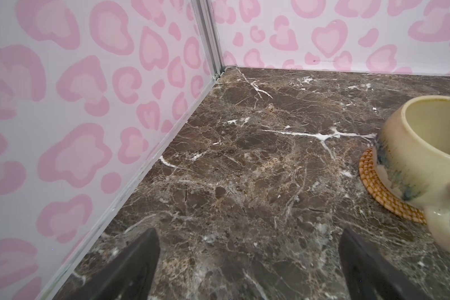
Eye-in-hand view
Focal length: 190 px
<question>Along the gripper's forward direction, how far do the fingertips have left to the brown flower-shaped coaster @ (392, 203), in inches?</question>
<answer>3.7 inches.</answer>
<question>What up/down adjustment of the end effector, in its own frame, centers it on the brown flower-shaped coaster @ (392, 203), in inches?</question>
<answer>Down by 3.1 inches.</answer>
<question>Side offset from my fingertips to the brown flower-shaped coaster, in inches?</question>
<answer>Right by 6.6 inches.</answer>
